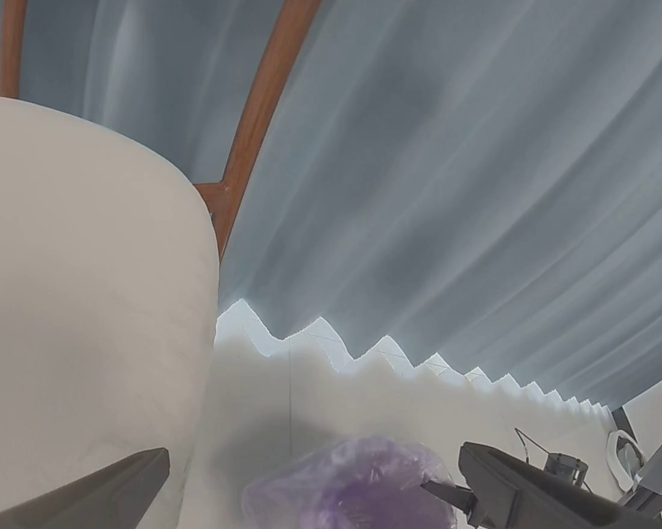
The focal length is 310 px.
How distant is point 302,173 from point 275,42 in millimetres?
254

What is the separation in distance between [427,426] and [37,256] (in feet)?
2.76

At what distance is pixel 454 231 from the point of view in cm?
52.9

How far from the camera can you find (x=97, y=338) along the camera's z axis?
0.11m

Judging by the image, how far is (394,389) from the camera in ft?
2.50

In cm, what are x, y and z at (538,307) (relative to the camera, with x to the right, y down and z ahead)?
(53.3, 9.9, 71.6)

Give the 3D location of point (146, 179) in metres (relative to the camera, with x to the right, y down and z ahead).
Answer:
(-0.132, -0.065, 0.203)

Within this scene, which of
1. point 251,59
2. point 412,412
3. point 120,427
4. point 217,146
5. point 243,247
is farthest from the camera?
point 412,412

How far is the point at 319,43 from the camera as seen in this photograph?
0.972 ft

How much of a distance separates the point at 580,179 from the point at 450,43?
0.40 m

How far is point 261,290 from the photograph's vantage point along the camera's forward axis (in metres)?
0.63

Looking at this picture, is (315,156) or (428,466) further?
(315,156)

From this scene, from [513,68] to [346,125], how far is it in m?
0.27

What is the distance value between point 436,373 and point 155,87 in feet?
3.11

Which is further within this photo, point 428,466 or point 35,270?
point 428,466

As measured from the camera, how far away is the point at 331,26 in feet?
0.95

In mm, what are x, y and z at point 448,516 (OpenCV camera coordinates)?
(167, 336, 331)

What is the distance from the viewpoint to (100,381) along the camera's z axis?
10.0cm

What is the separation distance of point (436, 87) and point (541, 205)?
0.38 meters

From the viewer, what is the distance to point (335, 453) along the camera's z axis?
1.101ft

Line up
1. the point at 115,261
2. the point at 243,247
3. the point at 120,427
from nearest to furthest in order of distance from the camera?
the point at 120,427
the point at 115,261
the point at 243,247

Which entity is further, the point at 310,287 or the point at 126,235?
the point at 310,287

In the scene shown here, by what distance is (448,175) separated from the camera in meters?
0.51
